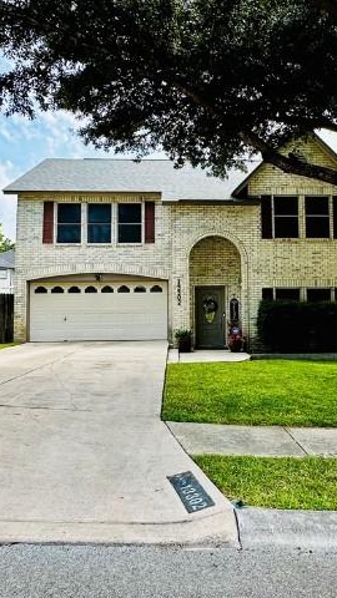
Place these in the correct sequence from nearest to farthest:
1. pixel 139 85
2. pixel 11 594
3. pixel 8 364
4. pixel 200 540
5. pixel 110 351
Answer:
1. pixel 11 594
2. pixel 200 540
3. pixel 139 85
4. pixel 8 364
5. pixel 110 351

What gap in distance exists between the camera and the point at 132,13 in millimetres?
9652

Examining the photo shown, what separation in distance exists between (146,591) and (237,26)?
10161 millimetres

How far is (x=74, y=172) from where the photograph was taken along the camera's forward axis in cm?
2203

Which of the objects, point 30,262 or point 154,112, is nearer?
point 154,112

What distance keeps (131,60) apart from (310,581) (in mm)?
9263

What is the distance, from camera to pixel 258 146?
10760mm

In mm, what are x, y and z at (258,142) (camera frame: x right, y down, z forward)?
(1775, -3077, 10726)

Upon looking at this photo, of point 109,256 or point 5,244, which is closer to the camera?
point 109,256

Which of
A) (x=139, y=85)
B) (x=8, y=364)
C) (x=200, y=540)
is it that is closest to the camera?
(x=200, y=540)

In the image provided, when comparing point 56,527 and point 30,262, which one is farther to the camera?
point 30,262

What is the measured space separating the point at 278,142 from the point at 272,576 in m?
11.1

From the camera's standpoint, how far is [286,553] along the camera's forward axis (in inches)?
154

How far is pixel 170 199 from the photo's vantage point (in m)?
19.9

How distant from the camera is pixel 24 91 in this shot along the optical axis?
11503 millimetres

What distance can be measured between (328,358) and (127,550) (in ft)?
45.6

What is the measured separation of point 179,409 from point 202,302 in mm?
12818

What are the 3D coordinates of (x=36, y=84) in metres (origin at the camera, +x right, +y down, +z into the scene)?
(-2.70, -4.43, 11.47)

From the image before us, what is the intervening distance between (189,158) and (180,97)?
2651 mm

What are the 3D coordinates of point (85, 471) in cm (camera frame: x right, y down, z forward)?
(-78, 164, 545)

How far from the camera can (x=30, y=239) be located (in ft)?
68.1

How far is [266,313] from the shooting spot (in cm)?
1871

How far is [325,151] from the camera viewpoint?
65.4 ft
